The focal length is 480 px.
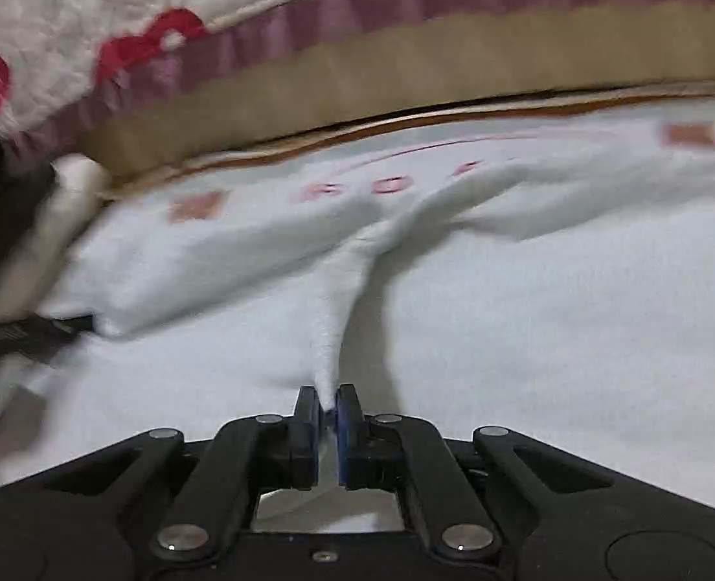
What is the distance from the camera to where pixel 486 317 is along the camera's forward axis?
21.9cm

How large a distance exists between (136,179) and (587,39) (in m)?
0.51

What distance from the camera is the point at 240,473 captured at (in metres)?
0.07

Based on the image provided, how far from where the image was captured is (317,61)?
0.39 m

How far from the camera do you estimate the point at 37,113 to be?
0.47 metres

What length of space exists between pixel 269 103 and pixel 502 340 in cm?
34.0

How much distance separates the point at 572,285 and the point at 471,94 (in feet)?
0.76

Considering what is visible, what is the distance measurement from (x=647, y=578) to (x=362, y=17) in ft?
1.31

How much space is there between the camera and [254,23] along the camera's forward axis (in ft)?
1.22

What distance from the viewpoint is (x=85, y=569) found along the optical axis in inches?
1.76

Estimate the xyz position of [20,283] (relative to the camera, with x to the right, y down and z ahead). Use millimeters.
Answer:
(-347, -7, 412)

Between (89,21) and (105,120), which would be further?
(105,120)

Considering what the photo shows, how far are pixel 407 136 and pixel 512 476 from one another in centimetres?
38.4

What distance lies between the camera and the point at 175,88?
42.3 cm

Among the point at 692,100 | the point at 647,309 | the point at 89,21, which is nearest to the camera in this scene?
the point at 647,309

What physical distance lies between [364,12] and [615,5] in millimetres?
202

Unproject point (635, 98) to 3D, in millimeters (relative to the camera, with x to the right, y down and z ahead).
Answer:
(238, -161, 337)

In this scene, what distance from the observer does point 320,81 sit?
1.346 feet

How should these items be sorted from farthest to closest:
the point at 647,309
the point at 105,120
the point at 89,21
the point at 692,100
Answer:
1. the point at 105,120
2. the point at 89,21
3. the point at 692,100
4. the point at 647,309

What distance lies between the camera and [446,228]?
0.810ft

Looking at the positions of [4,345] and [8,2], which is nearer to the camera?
[4,345]

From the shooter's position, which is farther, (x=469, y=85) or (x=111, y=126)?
(x=111, y=126)

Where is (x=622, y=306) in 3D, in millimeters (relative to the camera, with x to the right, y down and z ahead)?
(131, 8, 213)
